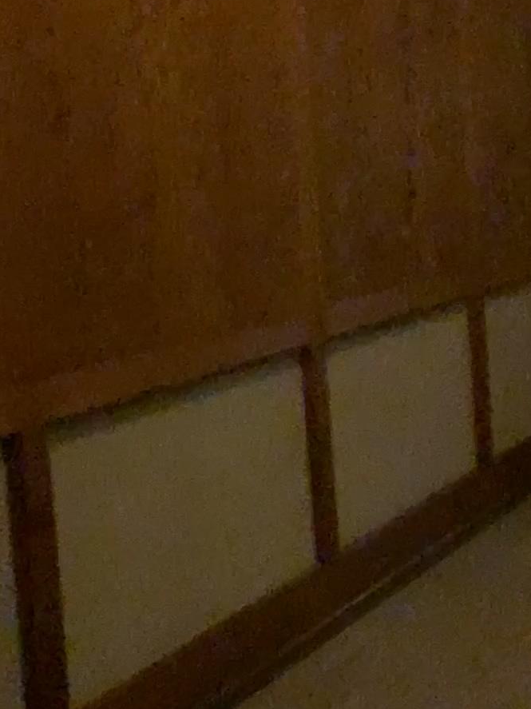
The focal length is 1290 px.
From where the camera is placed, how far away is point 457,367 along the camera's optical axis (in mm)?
4764

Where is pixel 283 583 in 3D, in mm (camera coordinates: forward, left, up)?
(3748, -54, -656)

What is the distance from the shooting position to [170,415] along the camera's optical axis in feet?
10.7

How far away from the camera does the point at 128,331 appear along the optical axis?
3.08 meters

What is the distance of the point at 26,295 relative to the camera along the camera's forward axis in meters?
2.76

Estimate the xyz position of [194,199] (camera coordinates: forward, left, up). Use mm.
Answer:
(3286, 183, 398)

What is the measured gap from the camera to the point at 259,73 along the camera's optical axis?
3548 millimetres

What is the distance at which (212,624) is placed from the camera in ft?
11.3

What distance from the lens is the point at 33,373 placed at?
279cm

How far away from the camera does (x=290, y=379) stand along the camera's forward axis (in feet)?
12.3

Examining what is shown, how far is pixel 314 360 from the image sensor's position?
3.86m
